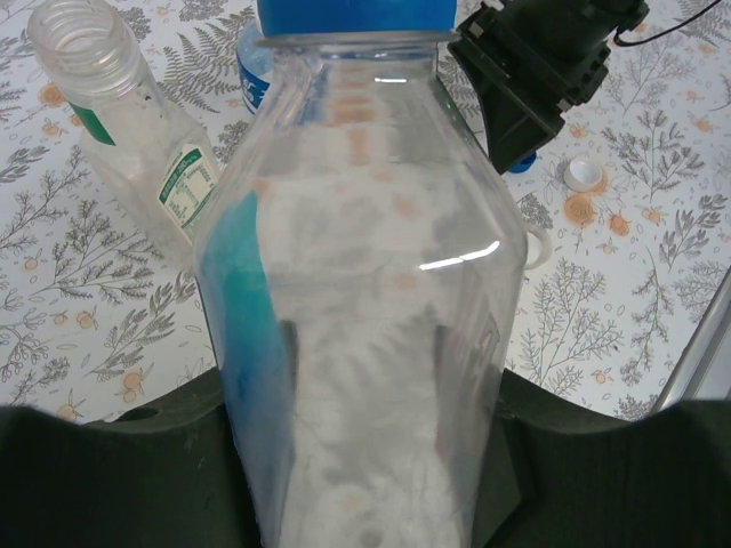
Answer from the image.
Say the depth of the blue label seen at (246, 67). Use inches.
11.7 inches
farther from camera: the surface at (254, 473) or the tall bottle seen at (102, 67)?
the tall bottle seen at (102, 67)
Give me the range from the camera to the surface at (171, 292). Use inches.
13.9 inches
